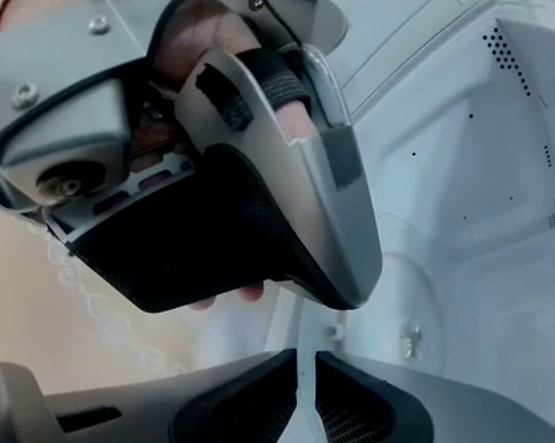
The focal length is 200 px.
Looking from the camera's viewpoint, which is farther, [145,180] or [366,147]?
[366,147]

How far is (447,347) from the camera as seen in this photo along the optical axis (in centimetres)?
16.5

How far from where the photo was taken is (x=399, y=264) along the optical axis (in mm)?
187

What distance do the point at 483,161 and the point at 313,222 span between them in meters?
0.212

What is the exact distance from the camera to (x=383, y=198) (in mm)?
205

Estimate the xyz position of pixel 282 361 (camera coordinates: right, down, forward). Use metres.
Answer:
(0.001, 0.055, 0.069)

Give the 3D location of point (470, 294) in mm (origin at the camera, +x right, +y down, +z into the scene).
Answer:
(278, 97, 200)

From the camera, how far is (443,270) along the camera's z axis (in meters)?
0.219

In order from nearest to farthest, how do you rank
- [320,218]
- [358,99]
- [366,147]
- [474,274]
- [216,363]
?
1. [320,218]
2. [216,363]
3. [358,99]
4. [366,147]
5. [474,274]

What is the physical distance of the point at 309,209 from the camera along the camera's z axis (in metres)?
0.069

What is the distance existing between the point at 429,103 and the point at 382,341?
19.7cm

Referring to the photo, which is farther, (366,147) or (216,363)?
(366,147)

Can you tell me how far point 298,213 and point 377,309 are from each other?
13.6 centimetres

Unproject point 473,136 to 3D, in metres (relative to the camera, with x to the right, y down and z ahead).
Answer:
(0.172, -0.086, 0.130)

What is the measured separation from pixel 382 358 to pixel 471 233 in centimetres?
22.0

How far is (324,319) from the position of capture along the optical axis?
0.125 metres

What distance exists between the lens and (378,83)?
130 millimetres

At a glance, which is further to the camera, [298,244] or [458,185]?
[458,185]

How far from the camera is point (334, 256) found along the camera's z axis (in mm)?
75

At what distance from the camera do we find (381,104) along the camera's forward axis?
138 millimetres

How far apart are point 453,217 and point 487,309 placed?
0.139m

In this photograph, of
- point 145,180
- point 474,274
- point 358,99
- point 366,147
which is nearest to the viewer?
point 145,180

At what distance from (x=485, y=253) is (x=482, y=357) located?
0.486 feet
